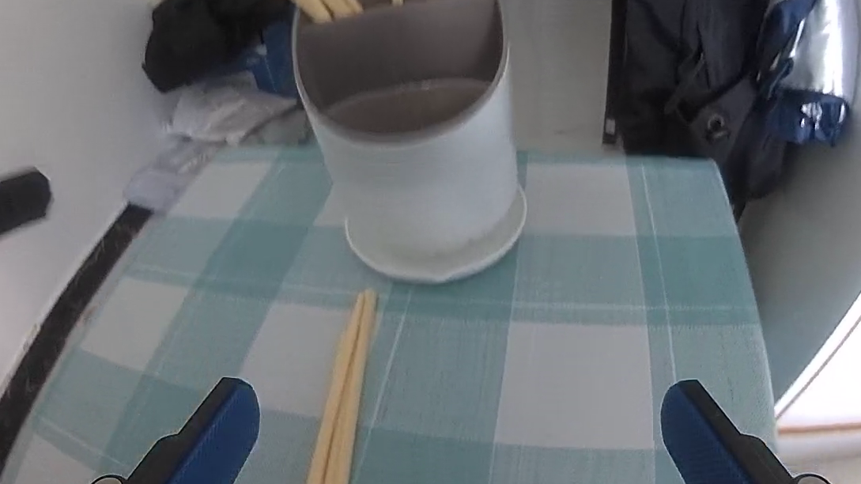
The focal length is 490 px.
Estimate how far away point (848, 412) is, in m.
0.407
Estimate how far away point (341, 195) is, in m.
0.261
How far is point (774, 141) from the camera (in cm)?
37.7
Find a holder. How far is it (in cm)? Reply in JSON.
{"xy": [418, 137], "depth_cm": 21.2}
